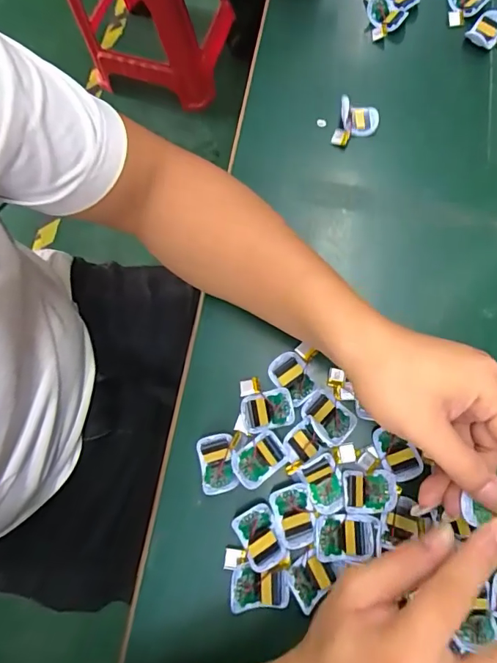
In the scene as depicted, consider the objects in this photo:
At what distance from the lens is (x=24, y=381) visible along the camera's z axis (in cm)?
38.2

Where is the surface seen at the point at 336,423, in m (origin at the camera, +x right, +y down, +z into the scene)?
(0.075, 0.074, 0.378)

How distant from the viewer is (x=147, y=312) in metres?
0.545

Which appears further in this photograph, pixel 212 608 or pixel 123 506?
pixel 123 506

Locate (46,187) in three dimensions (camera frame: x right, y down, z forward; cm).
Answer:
(-13.6, -10.0, 31.4)

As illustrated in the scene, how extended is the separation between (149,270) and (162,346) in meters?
0.116

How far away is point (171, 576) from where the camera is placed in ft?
1.261

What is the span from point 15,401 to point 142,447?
0.611 feet

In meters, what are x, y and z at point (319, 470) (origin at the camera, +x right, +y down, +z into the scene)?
(0.059, 0.107, 0.367)

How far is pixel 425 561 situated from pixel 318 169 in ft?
1.709

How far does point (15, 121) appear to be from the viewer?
271mm

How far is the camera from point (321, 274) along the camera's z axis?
31.3 cm

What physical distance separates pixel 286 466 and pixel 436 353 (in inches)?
6.48

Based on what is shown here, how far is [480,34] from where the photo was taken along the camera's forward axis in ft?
1.353

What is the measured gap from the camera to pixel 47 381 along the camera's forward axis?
16.51 inches

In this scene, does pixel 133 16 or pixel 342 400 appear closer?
pixel 342 400

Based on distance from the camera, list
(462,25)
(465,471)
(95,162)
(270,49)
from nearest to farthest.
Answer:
1. (465,471)
2. (95,162)
3. (462,25)
4. (270,49)

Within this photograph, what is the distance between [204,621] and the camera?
366mm

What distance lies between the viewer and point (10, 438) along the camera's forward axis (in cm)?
38.5

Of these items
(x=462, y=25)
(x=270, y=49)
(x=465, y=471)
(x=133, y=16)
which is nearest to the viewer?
(x=465, y=471)

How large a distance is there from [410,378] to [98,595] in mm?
449

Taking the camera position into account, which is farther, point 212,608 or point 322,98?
point 322,98

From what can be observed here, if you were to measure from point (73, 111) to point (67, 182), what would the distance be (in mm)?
48
